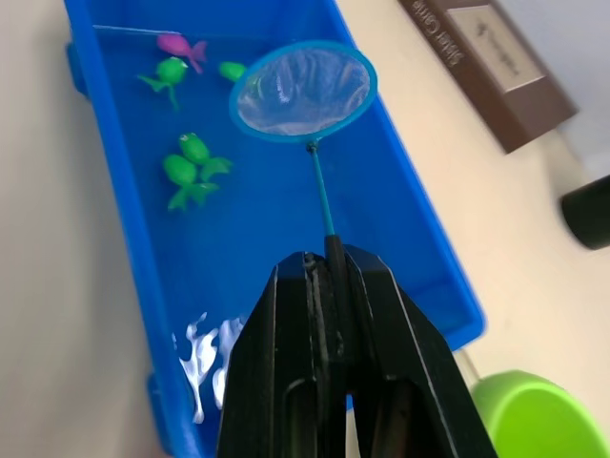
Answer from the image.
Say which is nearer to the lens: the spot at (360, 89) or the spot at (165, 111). The spot at (360, 89)
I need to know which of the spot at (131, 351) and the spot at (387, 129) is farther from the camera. The spot at (387, 129)
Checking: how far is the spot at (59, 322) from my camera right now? ~18.3 cm
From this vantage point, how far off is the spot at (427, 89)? ~43.4 cm
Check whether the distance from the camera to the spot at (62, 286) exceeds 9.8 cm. Yes
